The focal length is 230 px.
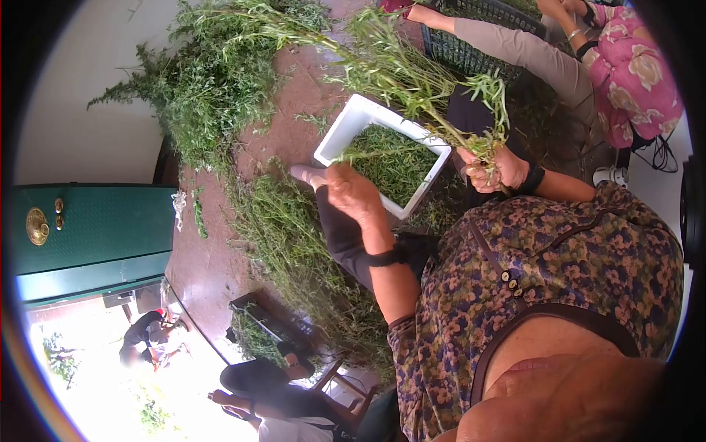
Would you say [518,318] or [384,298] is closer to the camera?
[518,318]

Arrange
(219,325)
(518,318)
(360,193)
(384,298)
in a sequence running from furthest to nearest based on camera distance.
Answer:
(219,325), (384,298), (360,193), (518,318)

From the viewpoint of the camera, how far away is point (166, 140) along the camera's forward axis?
1.551 metres

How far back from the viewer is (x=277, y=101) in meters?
1.126

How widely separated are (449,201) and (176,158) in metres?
2.150

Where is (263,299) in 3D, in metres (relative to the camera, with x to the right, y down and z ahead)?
(-0.553, 0.516, 1.209)

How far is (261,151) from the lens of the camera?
1.173 metres

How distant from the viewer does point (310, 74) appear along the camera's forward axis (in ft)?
3.456

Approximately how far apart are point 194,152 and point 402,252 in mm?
1699

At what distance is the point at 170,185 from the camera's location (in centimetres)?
159.3

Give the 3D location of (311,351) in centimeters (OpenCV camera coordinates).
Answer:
(-25.3, 78.2, 109.2)

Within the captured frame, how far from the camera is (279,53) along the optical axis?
3.670ft

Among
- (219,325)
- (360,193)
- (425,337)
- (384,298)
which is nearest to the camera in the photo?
(425,337)

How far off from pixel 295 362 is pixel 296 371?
46mm

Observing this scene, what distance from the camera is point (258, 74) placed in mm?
1127

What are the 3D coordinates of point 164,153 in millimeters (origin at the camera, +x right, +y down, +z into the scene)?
(-1909, -594, 1591)

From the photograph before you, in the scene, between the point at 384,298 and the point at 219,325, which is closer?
the point at 384,298

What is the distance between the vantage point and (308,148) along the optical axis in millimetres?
1058

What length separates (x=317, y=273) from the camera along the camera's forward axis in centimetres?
90.5

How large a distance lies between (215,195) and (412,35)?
1533 mm

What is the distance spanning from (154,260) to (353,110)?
274.8 centimetres

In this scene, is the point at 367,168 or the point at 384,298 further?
the point at 367,168

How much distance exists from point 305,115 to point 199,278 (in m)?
1.524
